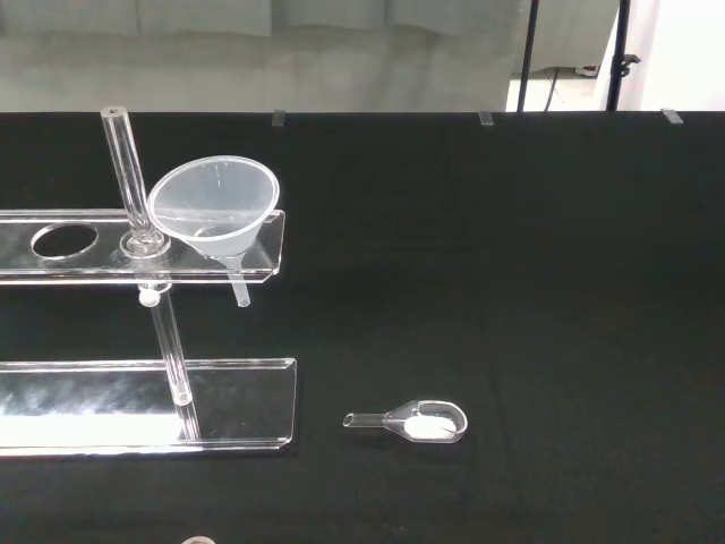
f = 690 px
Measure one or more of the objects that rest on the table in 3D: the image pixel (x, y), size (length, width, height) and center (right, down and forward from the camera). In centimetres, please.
- clear glass scoop: [417, 421]; [10.4, 2.8, 1.8]; [3.7, 13.0, 59.9] cm

